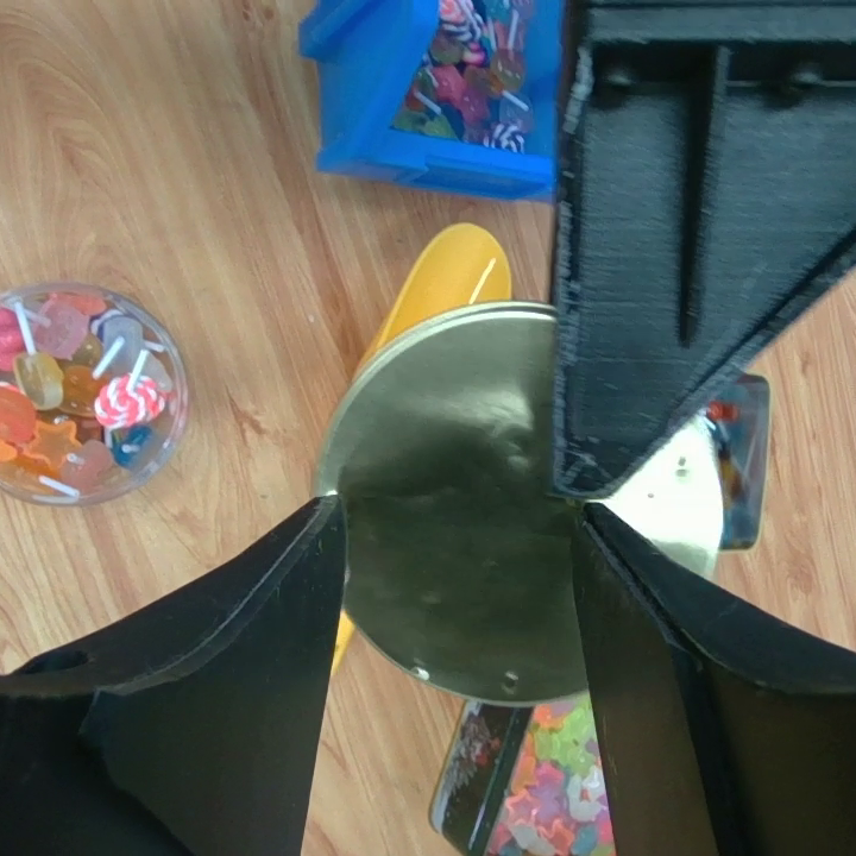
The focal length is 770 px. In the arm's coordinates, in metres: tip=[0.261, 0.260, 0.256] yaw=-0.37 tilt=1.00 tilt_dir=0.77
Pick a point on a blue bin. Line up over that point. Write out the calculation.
Blue bin: at (426, 164)
Going straight down, the gripper lands at: (450, 512)
Offset right in the image ≈ 0.093 m, after correcting for the viewing angle (in raw pixels, the point is left of the landing spot)
Offset up in the image ≈ 0.131 m
Image right, in the arm's axes = (cos(yaw), sin(yaw)) = (cos(-0.37), sin(-0.37)) = (0.932, -0.362)
Image up, in the arm's axes = (-sin(yaw), cos(yaw)) = (0.362, 0.932)
Move = offset right × image right + offset up × image up = 0.093 × (0.932, -0.362) + 0.131 × (0.362, 0.932) = (0.134, 0.088) m
New position = tip + move = (0.261, 0.260) + (0.134, 0.088) = (0.395, 0.348) m
Distance to move = √(0.134² + 0.088²) = 0.160 m
Lined up before moving (within 0.02 m)? 0.160 ≥ 0.02, so no
